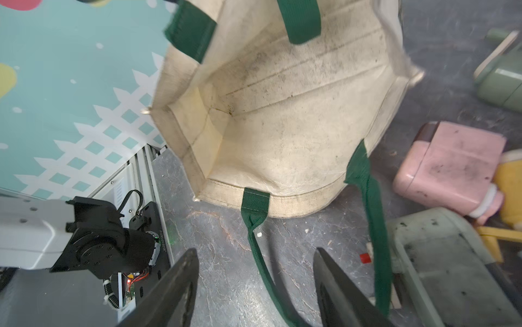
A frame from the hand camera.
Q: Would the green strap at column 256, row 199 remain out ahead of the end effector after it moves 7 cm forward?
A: yes
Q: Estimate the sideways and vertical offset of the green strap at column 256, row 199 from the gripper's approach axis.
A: left: 0.3 cm and down: 6.1 cm
